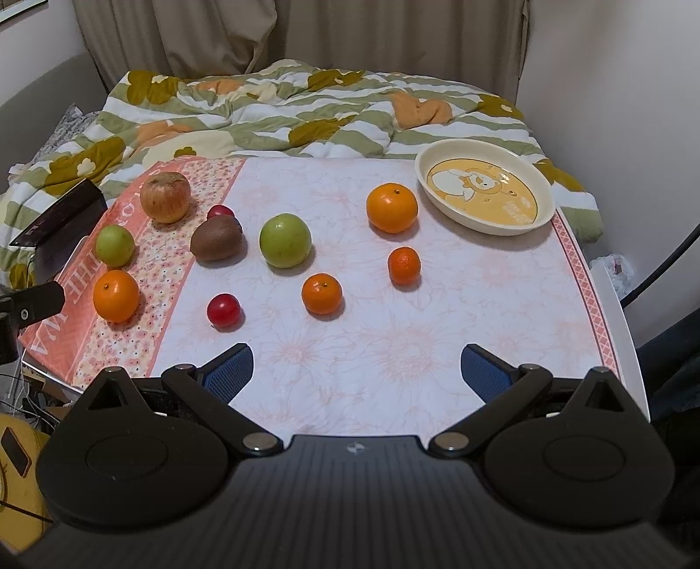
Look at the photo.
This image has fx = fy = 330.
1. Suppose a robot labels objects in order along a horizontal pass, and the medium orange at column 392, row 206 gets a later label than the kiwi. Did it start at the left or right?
left
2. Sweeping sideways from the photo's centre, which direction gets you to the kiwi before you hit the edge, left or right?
left
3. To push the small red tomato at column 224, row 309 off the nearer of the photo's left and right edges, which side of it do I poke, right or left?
right
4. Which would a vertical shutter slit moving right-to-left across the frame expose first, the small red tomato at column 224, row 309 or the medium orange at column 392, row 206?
the medium orange
